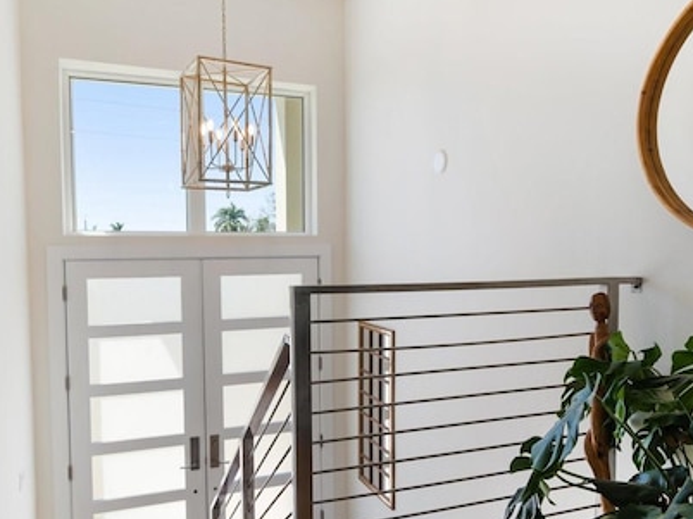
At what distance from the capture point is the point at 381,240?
4.34 m

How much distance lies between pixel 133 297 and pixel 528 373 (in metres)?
3.01

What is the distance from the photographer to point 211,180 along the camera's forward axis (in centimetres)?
313

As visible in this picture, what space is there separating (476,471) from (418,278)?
1195 millimetres

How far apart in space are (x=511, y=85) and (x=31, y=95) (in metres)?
3.08

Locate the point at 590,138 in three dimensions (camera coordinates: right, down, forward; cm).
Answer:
(87, -43, 236)

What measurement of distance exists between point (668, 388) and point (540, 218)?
1246 mm

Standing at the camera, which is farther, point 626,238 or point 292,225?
point 292,225

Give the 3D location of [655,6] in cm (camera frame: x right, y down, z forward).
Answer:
(96, -79, 207)

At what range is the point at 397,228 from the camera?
409cm

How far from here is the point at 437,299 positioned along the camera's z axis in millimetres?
3617

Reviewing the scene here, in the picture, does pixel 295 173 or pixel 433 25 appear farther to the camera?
pixel 295 173

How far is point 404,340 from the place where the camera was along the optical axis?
3938 mm

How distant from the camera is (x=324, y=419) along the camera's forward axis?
5002 millimetres

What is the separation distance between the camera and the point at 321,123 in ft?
16.3

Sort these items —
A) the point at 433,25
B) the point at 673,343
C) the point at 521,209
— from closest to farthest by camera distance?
1. the point at 673,343
2. the point at 521,209
3. the point at 433,25

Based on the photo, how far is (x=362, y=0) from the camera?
464cm

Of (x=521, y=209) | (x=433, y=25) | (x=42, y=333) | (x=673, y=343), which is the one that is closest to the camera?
(x=673, y=343)

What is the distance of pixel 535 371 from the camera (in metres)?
2.61

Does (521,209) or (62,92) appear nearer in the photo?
(521,209)

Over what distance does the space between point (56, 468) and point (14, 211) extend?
5.56ft

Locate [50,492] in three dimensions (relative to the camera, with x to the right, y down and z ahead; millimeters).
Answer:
(-1941, 1544, 4483)

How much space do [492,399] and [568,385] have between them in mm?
1259
